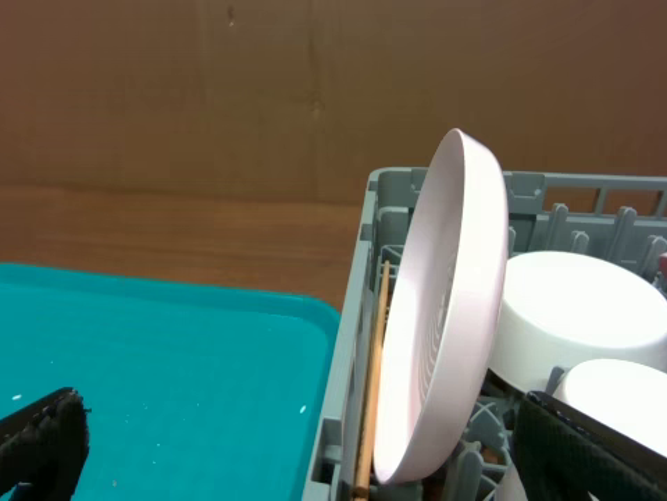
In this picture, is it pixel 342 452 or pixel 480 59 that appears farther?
pixel 480 59

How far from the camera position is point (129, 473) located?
0.265 meters

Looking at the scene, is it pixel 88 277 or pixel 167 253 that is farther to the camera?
pixel 167 253

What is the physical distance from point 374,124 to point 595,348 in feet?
1.303

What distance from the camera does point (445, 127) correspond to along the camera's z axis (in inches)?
22.12

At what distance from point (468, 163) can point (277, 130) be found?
0.460 meters

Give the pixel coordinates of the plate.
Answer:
(449, 306)

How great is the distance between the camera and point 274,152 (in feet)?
1.997

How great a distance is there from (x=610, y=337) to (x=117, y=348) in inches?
13.69

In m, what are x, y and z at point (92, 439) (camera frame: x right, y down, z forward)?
(-0.160, 0.125, 0.286)

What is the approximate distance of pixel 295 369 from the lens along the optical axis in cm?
34.7

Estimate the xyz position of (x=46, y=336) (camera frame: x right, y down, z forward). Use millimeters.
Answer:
(-251, 75, 374)

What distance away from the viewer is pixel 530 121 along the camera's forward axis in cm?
54.6

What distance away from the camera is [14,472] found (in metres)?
0.069

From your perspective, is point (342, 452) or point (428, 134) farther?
point (428, 134)

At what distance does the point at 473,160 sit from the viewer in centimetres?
17.0

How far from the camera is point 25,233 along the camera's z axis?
552 millimetres

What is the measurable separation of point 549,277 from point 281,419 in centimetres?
19.8
